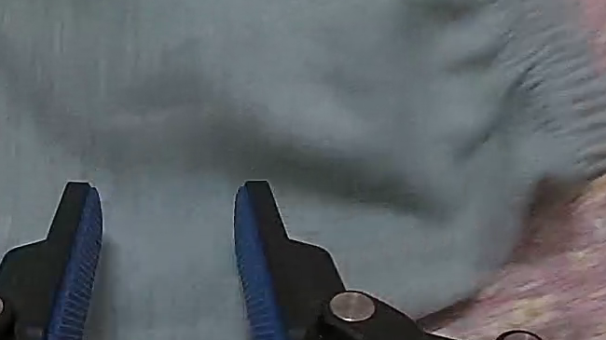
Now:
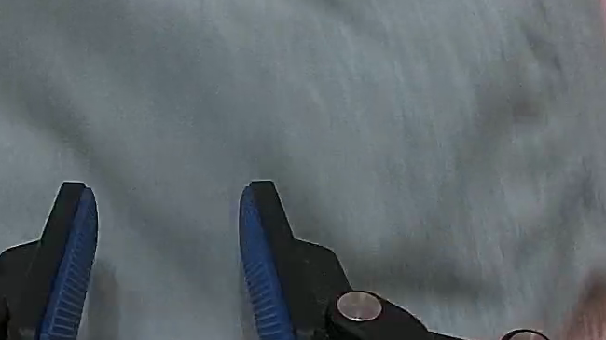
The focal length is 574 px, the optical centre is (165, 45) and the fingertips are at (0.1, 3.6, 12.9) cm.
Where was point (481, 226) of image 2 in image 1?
[424, 137]
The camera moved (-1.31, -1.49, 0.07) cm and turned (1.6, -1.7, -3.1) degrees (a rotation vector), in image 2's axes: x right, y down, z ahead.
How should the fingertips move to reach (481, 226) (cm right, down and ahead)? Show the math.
Match in image 1: (424, 137)
Lens distortion: too large to triangulate
Estimated depth ≈ 12.7 cm
Right of the camera ≈ 8.2 cm
Down from the camera ≈ 4.7 cm
From the fingertips = (right, down, depth) − fingertips = (8.2, 4.7, 12.7) − (0.1, 3.6, 12.9) = (8.1, 1.1, -0.2) cm
Would closing now pinch that exact spot? no
